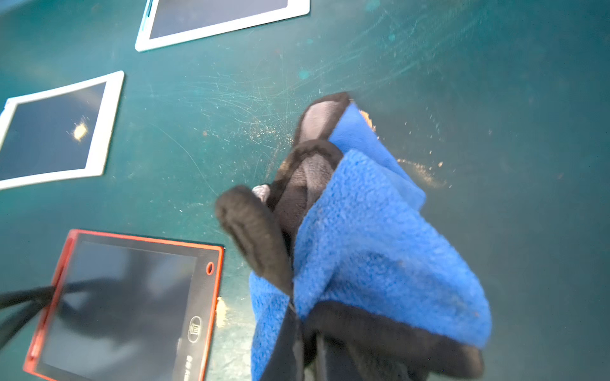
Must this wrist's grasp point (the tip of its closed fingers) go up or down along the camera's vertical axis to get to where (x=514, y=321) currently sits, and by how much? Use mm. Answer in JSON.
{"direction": "down", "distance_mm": 50}

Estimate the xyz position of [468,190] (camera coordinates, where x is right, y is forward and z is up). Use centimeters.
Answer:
(14.6, 19.1, -1.0)

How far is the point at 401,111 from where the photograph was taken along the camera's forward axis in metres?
0.224

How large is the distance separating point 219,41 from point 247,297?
319mm

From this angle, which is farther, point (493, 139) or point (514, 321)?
point (493, 139)

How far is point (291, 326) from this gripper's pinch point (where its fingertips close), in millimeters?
26

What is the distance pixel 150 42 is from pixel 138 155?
186mm

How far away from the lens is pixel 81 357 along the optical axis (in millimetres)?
230

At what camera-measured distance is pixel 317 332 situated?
0.225ft

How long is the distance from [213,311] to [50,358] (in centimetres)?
20.3

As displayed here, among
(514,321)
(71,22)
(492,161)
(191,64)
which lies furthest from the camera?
(71,22)

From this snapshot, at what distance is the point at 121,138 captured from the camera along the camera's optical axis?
0.302 m

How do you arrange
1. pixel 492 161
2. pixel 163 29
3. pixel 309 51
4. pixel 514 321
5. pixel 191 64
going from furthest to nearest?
pixel 163 29 > pixel 191 64 > pixel 309 51 > pixel 492 161 > pixel 514 321

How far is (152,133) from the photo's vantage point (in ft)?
0.958

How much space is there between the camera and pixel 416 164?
0.207 metres

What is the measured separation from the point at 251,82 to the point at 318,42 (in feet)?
0.320

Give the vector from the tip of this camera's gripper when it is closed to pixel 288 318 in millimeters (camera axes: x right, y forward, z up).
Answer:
(-7, -21, 6)

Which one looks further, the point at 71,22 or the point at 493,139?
the point at 71,22

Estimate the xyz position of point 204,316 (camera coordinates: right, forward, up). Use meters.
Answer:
(-0.101, 0.213, -0.127)

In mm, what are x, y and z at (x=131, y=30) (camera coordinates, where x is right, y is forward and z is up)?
(-298, 364, 236)

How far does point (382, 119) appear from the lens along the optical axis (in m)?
0.226

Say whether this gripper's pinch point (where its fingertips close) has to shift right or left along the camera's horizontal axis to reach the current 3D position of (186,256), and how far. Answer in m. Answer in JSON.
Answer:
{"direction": "left", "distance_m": 0.131}

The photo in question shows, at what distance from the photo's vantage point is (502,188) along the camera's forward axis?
0.186 m

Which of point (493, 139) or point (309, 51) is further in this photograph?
point (309, 51)

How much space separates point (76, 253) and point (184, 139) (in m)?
0.187

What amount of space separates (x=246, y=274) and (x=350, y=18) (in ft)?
1.008

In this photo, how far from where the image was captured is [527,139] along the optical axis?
0.191 m
